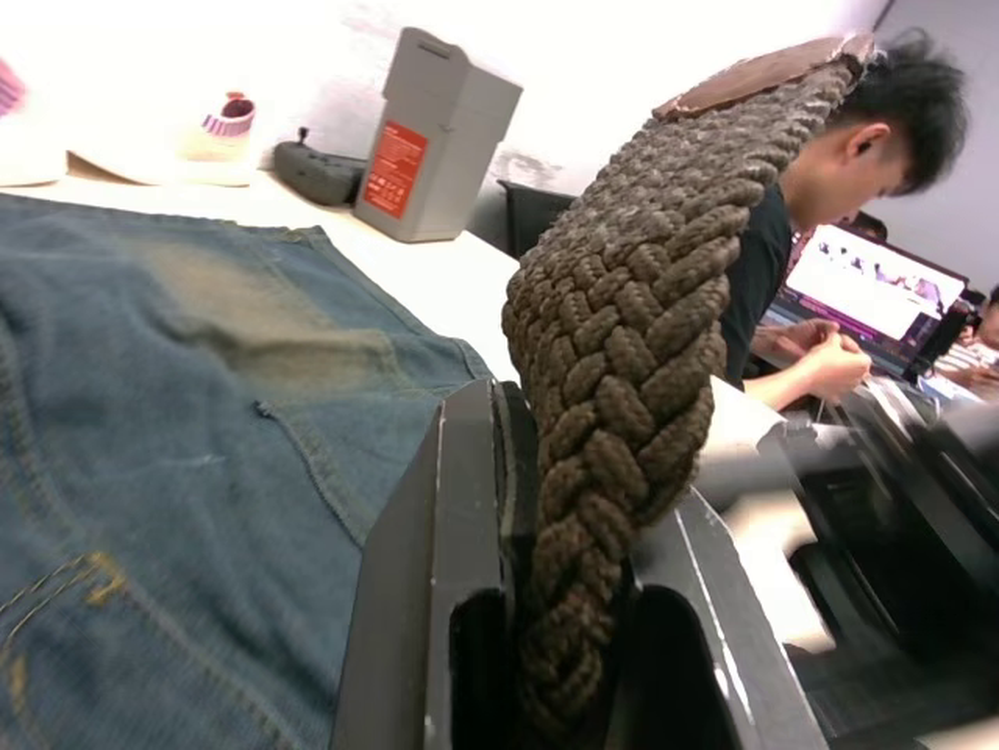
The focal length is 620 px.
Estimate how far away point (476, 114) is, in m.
0.60
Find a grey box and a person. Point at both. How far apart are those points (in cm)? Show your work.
Grey box: pixel (439, 132), depth ~ 58.4 cm
Person: pixel (828, 174), depth ~ 92.1 cm
Offset in the image plane ~ 56.2 cm
Depth offset = 92.1 - 58.4 = 33.7 cm
Distance = sqrt(offset in the image plane**2 + depth offset**2) = sqrt(56.2**2 + 33.7**2) = 65.5 cm
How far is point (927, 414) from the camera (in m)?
0.14
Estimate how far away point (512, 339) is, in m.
0.08
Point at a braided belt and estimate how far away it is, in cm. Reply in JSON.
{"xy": [623, 358], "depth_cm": 6.1}
